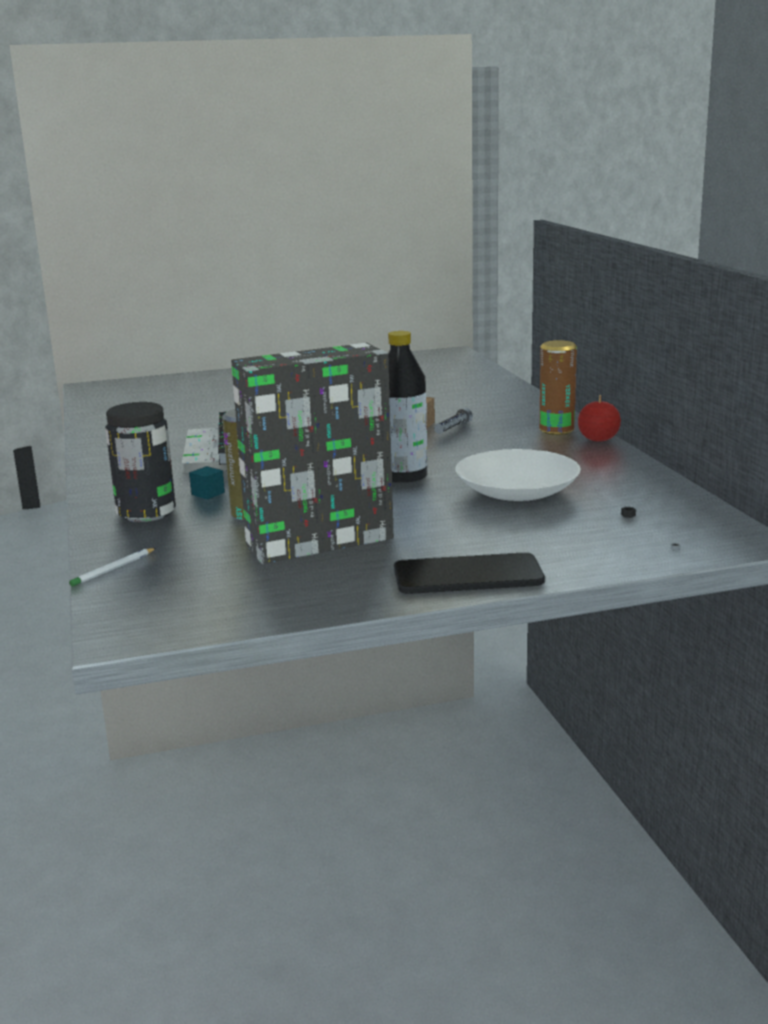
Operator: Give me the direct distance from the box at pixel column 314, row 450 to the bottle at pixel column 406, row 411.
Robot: 26 cm
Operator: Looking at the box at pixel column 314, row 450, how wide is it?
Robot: 17 cm
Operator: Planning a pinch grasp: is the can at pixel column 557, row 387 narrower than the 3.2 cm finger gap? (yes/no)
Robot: no
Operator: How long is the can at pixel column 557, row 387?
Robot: 14 cm
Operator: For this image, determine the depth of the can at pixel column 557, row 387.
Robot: 164 cm
